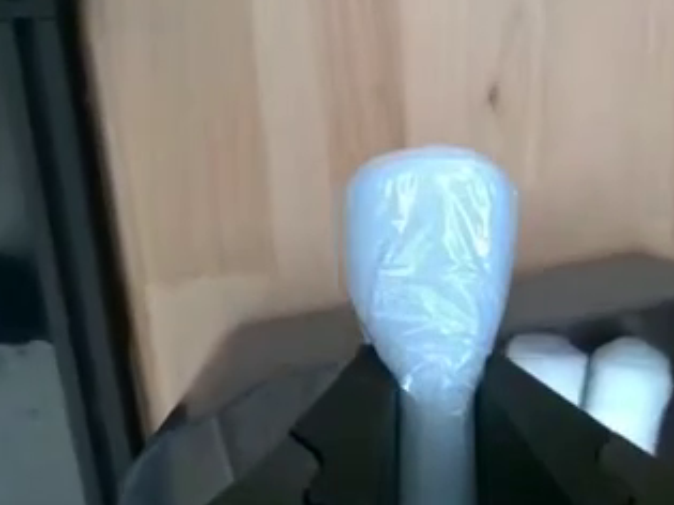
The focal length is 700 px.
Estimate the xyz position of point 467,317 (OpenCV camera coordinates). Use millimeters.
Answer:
(17, 9, 92)

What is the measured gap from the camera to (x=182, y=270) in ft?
0.77

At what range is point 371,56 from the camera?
22.0 cm

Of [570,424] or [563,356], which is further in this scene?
[563,356]

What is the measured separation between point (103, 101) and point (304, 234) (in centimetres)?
7.6

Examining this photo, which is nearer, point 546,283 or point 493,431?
point 493,431

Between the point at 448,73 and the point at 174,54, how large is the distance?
0.283 feet

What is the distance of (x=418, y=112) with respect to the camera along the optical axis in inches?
8.85

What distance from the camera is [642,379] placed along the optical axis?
0.732 feet

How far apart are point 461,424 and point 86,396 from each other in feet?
0.61

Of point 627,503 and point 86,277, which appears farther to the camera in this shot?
point 86,277

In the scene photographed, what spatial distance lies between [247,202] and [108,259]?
0.05 m

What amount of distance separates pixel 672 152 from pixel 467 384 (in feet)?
0.59

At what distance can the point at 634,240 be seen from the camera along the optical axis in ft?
0.78

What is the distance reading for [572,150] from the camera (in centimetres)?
23.0

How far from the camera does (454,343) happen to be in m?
0.09

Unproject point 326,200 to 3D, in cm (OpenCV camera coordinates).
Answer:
(-0.3, -1.7, 23.0)

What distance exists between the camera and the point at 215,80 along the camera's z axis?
22.0cm

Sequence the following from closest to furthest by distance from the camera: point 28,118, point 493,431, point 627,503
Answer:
point 627,503 < point 493,431 < point 28,118

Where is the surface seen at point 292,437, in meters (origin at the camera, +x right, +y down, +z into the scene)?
(-0.005, 0.020, 0.075)

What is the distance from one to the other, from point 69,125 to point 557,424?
0.612ft

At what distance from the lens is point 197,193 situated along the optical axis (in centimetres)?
22.8

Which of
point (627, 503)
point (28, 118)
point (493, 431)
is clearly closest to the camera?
point (627, 503)
